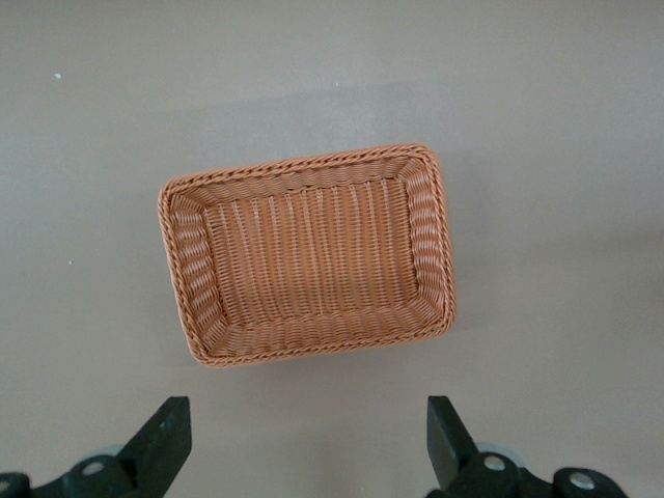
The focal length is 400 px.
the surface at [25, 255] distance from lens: 54.3 cm
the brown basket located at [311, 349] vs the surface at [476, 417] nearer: the brown basket located at [311, 349]
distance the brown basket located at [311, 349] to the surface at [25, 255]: 41.2 cm
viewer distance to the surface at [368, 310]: 55.2 cm
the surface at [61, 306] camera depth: 55.4 cm
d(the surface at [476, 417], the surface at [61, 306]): 61.1 cm
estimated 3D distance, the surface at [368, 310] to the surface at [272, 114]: 29.1 cm
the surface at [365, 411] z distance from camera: 58.1 cm
